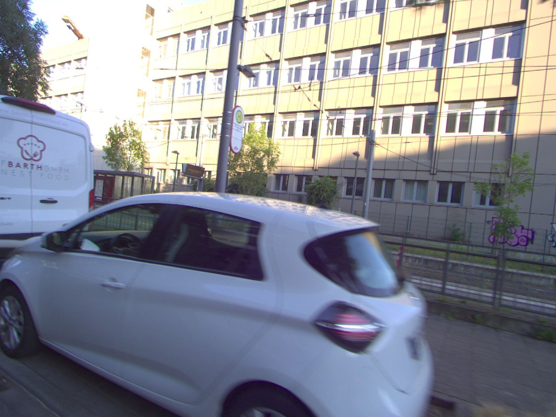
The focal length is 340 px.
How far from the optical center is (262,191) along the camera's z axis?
95.5 ft

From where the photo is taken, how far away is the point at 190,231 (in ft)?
7.76

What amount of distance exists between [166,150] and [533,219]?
32.9 meters

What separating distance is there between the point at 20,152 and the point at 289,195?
25.8 metres

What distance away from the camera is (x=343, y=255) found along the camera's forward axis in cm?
192

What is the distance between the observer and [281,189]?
30485 millimetres

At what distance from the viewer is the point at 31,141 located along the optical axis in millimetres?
4475

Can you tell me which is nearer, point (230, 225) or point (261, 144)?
point (230, 225)

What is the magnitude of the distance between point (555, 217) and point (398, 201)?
28.9 ft

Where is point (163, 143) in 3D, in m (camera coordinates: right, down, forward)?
(-12.97, -7.05, 38.20)

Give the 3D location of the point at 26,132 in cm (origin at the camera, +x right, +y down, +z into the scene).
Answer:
(-334, -97, 442)

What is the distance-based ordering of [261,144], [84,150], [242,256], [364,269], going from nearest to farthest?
[364,269], [242,256], [84,150], [261,144]

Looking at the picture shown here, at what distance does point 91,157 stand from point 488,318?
652 cm

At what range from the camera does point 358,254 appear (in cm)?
252

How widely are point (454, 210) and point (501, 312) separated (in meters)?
20.1

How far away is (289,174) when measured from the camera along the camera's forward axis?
29.9 metres

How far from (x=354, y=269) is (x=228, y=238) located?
97cm

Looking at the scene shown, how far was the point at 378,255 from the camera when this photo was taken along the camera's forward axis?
2.51m

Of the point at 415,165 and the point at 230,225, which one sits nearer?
the point at 230,225

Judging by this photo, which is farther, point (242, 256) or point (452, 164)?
point (452, 164)

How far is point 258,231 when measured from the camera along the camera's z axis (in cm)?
217

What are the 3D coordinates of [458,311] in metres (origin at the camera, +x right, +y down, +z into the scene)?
(2.83, 1.56, 5.48)

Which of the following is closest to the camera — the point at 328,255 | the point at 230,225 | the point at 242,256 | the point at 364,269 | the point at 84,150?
the point at 328,255
